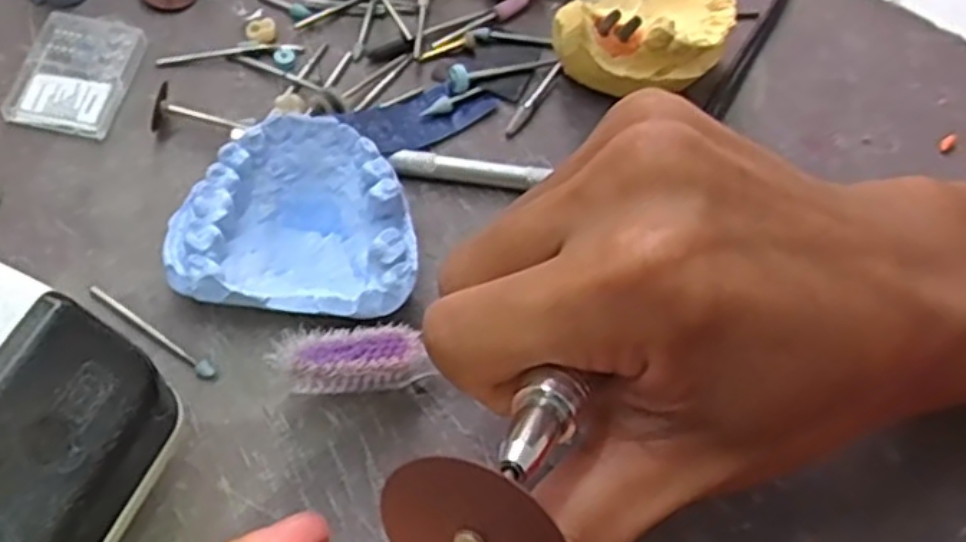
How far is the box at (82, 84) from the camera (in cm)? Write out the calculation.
Opposite edges: (102, 17), (49, 131)
True span ≈ 4.3 cm
Span in the image = √((102 - 49)² + (131 - 17)²) = 126 px
Focal length ≈ 840 px
Depth = focal length × true span / span in the image = 840 × 4.3 / 126 = 28.7 cm
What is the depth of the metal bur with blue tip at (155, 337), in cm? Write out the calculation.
Opposite edges: (93, 286), (215, 378)
True span ≈ 4.4 cm
Span in the image = √((215 - 93)² + (378 - 286)²) = 153 px
Depth = focal length × true span / span in the image = 840 × 4.4 / 153 = 24.2 cm
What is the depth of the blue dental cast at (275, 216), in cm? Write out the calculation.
Opposite edges: (162, 245), (418, 247)
True span ≈ 7.6 cm
Span in the image = √((418 - 162)² + (247 - 245)²) = 256 px
Depth = focal length × true span / span in the image = 840 × 7.6 / 256 = 24.9 cm
